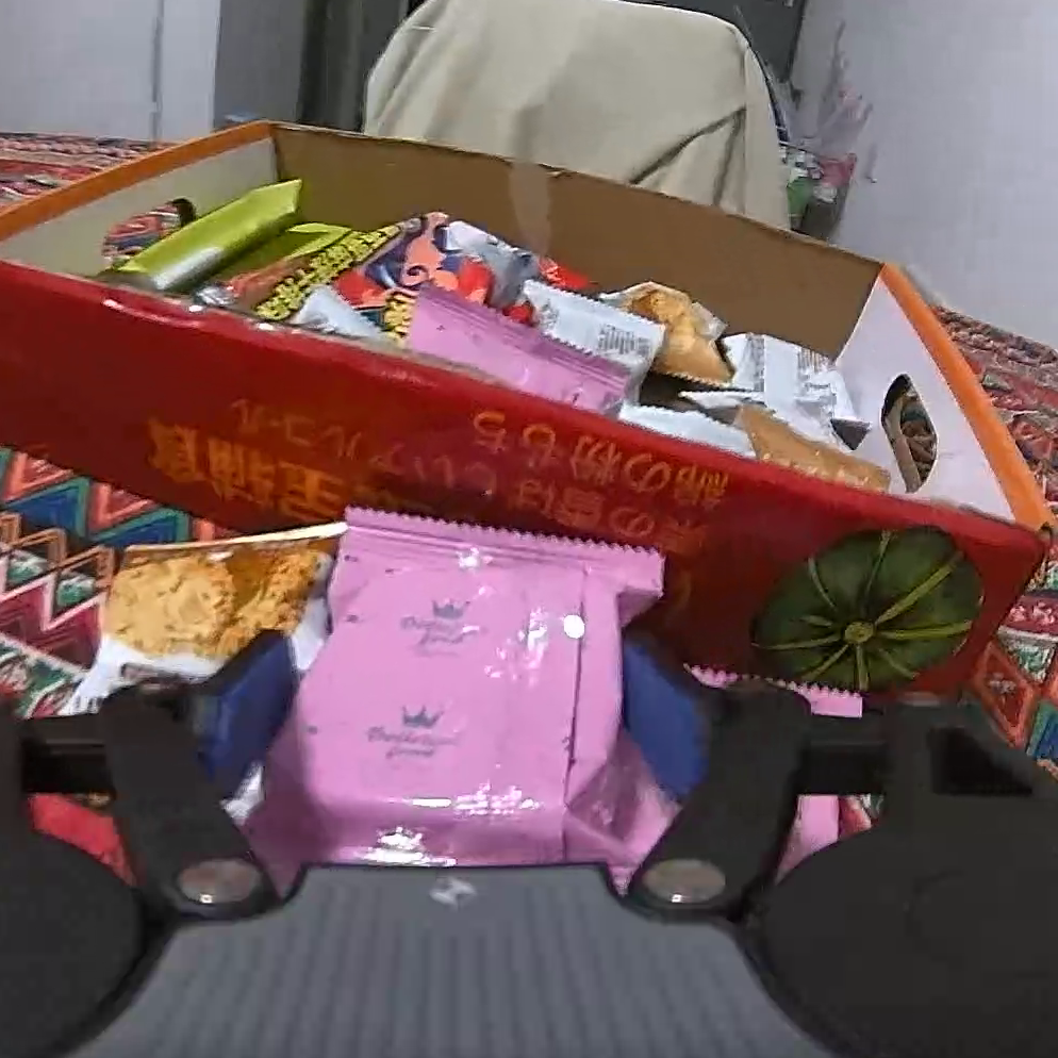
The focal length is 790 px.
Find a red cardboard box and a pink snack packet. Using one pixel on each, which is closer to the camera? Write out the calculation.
Red cardboard box: at (237, 420), depth: about 19.4 cm
Pink snack packet: at (456, 330), depth: about 24.7 cm
Comparison: 19.4 < 24.7
Closer: red cardboard box
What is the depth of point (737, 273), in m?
0.351
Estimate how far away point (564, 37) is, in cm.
97.0
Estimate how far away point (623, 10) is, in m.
0.959
